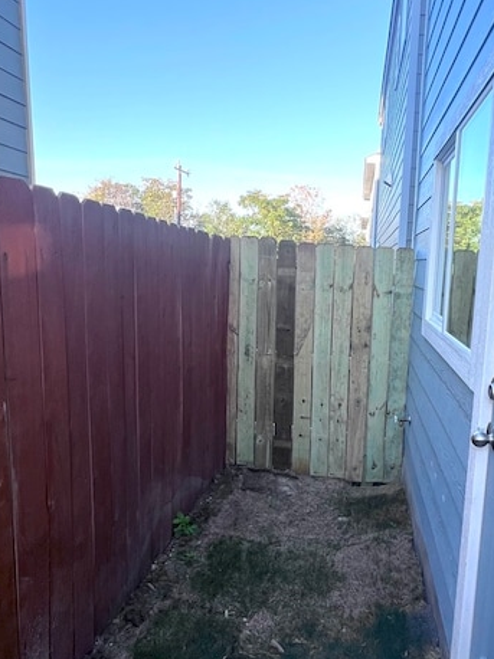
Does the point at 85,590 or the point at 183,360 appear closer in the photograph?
the point at 85,590

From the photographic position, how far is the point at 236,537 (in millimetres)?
3059

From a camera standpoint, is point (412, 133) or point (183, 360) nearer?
point (183, 360)

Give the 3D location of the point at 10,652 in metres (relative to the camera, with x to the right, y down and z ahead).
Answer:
(-0.71, 1.00, 1.70)

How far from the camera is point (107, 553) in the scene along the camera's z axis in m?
2.28

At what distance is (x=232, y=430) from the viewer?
4.13 metres

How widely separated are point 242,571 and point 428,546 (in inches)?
38.2

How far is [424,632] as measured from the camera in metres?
2.15

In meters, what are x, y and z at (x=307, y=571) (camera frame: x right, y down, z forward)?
(0.33, 1.28, 2.67)

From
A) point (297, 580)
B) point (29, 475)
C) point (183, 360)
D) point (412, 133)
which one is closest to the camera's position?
point (29, 475)

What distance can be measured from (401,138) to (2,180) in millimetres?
4564

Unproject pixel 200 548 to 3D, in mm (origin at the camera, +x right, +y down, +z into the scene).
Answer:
(-238, 1239, 2943)

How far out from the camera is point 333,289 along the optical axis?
12.4ft

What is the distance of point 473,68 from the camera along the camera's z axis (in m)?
2.03

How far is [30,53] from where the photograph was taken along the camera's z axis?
166 inches

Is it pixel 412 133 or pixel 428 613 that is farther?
pixel 412 133

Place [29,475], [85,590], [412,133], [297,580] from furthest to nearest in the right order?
[412,133] > [297,580] > [85,590] > [29,475]

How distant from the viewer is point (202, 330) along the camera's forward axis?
3.45 meters

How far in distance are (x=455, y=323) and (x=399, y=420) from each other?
164 centimetres

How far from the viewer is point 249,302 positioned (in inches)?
156

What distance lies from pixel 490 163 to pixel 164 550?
2514 millimetres

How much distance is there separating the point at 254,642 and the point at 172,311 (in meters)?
1.68

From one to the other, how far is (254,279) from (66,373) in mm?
2140
